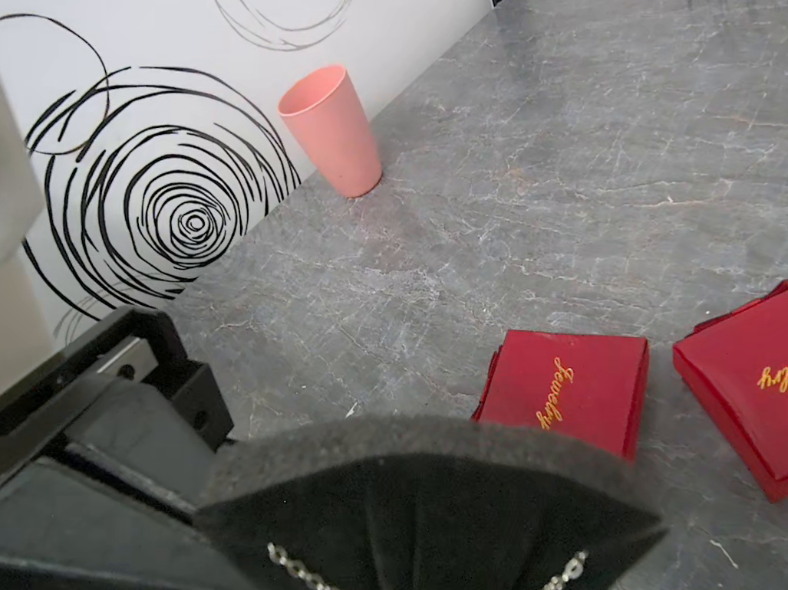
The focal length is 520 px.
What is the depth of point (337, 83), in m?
0.517
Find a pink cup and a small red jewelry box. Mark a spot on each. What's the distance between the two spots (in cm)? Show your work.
Pink cup: pixel (324, 116), depth ~ 48.3 cm
Small red jewelry box: pixel (565, 384), depth ~ 29.6 cm
Offset across the image ~ 29.0 cm
Depth offset = 48.3 - 29.6 = 18.7 cm
Total distance = sqrt(offset across the image**2 + depth offset**2) = sqrt(29.0**2 + 18.7**2) = 34.5 cm
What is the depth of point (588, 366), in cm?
29.7
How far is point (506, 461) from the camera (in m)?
0.075
